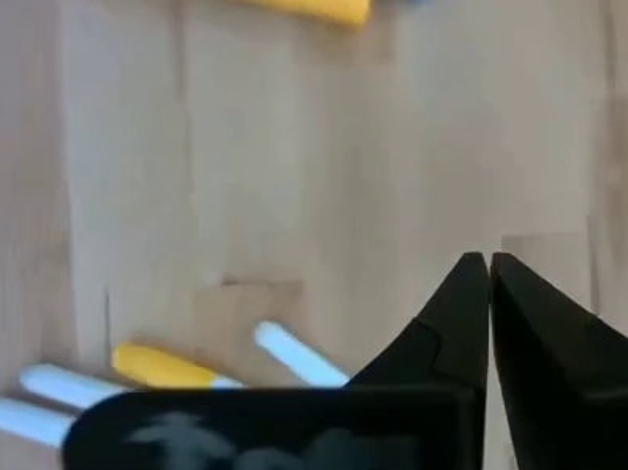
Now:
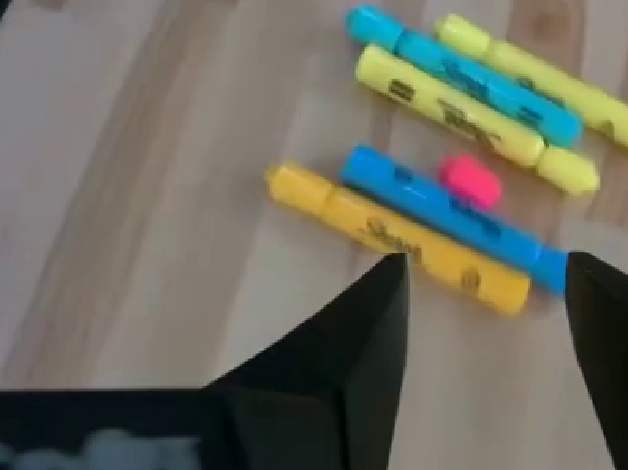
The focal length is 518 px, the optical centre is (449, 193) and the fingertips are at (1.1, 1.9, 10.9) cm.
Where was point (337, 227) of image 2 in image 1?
out of view
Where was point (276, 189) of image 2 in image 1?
out of view
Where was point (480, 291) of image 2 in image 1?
[317, 11]
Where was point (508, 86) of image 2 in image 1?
out of view
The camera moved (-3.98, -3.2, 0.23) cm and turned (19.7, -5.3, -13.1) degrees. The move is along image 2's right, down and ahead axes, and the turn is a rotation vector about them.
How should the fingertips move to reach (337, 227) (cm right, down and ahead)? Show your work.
Match in image 1: out of view, so can't triangulate
Depth by eye ≈ 22.3 cm
Right of the camera = (x − centre x) × depth / focal length = (337 − 449) × 22.3 / 518 = -4.8 cm
Down from the camera = (y − centre y) × depth / focal length = (227 − 193) × 22.3 / 518 = 1.5 cm
Offset = (right, down, depth) − fingertips = (-4.8, 1.5, 22.3) − (1.1, 1.9, 10.9) = (-5.9, -0.4, 11.4) cm
Between the fingers? no
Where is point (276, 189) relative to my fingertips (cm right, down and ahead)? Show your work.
Match in image 1: out of view, so can't triangulate
Depth by eye ≈ 22.1 cm
Right of the camera = (x − centre x) × depth / focal length = (276 − 449) × 22.1 / 518 = -7.4 cm
Down from the camera = (y − centre y) × depth / focal length = (189 − 193) × 22.1 / 518 = -0.2 cm
Offset = (right, down, depth) − fingertips = (-7.4, -0.2, 22.1) − (1.1, 1.9, 10.9) = (-8.5, -2.1, 11.2) cm
Between the fingers? no
